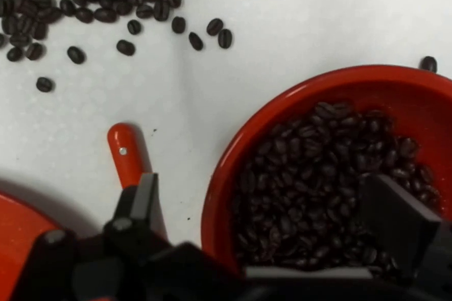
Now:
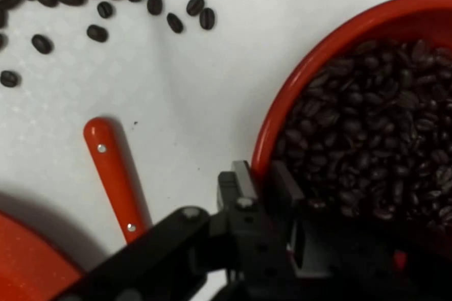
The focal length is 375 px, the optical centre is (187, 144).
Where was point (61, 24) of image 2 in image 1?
[94, 38]
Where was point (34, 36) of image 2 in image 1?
[70, 48]
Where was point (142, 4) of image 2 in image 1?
[167, 23]
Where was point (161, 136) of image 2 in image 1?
[178, 144]
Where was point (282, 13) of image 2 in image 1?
[293, 36]
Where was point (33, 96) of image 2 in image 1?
[64, 101]
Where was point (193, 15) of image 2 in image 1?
[213, 35]
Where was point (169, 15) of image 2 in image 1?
[191, 34]
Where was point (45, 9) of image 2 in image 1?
[81, 24]
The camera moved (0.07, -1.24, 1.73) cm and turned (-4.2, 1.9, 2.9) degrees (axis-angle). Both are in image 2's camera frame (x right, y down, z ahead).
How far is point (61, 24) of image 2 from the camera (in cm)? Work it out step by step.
In image 1: (94, 38)
Lens distortion: small
Corrected for the turn = (94, 38) rotated by (4.2, -1.9, -2.9) degrees = (72, 12)
Parallax in y = 12 − 24 = -12 px
Pixels from centre = 12 − 144 = -132 px
Depth = (focal length × move down − pixels from centre × move ahead) / parallax = (375 × (-1.24) − (-132) × 1.73) / (-12) = (-465 − (-228.36)) / (-12) = -236.64 / (-12) = 19.7 cm
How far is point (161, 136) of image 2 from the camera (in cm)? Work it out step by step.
In image 1: (178, 144)
Lens distortion: small
Corrected for the turn = (178, 144) rotated by (4.2, -1.9, -2.9) degrees = (165, 117)
Parallax in y = 117 − 136 = -19 px
Pixels from centre = 117 − 144 = -27 px
Depth = (focal length × move down − pixels from centre × move ahead) / parallax = (375 × (-1.24) − (-27) × 1.73) / (-19) = (-465 − (-46.71)) / (-19) = -418.29 / (-19) = 22.0 cm
